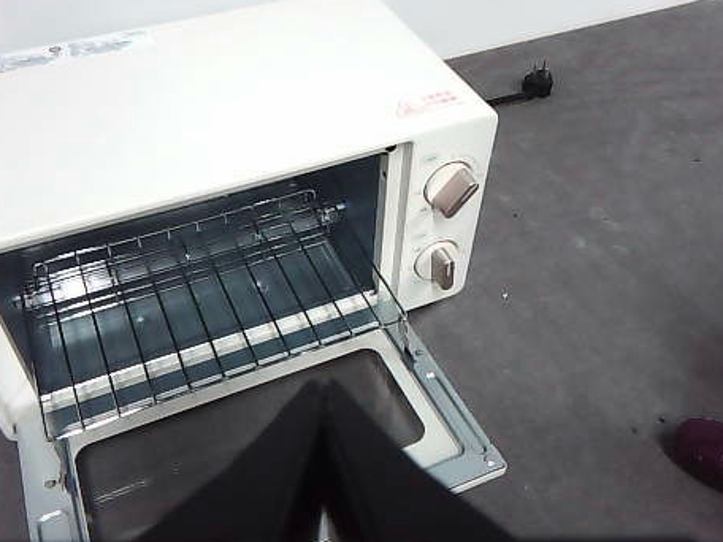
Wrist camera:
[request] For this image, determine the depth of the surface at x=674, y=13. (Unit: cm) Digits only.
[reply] 101.4
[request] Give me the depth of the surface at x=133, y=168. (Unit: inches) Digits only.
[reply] 16.4
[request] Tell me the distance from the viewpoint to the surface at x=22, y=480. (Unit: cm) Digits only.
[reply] 45.1
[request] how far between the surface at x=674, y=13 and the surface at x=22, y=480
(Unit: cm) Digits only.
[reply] 98.5
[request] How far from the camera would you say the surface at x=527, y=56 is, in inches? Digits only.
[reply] 36.7
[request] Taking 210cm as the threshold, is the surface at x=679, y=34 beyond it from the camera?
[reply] no
